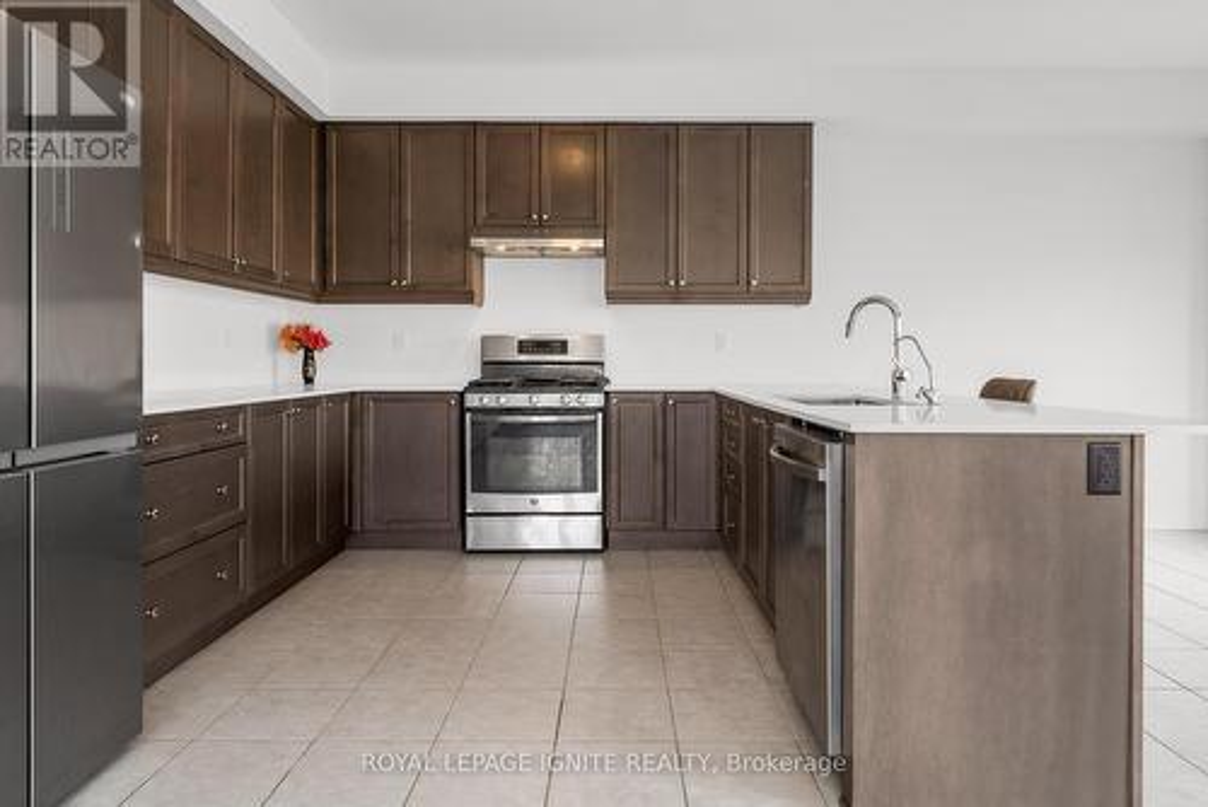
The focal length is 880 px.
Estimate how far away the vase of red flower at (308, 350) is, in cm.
501.6
